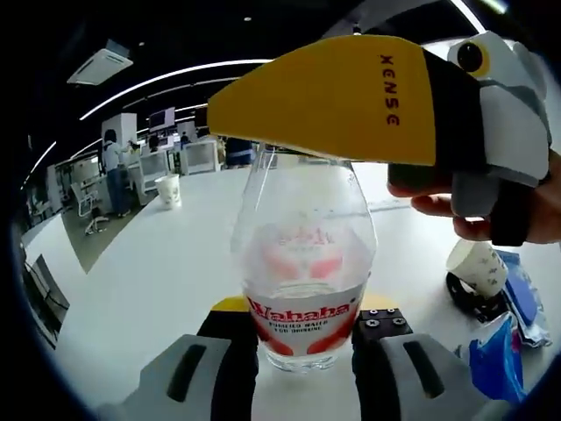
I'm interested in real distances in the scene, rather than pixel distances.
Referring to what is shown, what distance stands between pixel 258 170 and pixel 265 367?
145 millimetres

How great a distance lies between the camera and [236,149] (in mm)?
2240

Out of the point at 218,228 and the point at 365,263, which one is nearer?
the point at 365,263

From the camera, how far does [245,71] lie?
11.392 feet

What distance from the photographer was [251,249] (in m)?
0.063

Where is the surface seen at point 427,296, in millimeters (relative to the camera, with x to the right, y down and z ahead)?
(152, 95, 163)

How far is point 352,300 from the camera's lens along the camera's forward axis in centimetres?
6.7

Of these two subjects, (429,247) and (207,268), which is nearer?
(207,268)

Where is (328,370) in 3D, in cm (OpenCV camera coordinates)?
(2.4, 12.1, 10.7)

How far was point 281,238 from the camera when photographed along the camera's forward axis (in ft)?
0.196

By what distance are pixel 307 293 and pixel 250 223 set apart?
3.2 cm

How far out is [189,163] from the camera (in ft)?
6.833

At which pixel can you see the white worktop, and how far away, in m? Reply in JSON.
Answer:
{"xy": [149, 272], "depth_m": 0.196}

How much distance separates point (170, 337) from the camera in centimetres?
11.9

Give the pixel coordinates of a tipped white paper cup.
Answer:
(478, 263)

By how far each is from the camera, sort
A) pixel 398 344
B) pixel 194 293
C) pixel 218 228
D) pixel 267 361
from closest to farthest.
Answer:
1. pixel 398 344
2. pixel 267 361
3. pixel 194 293
4. pixel 218 228

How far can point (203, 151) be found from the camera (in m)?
2.066

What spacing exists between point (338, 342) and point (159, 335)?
6.76 inches

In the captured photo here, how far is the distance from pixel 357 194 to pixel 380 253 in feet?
0.719
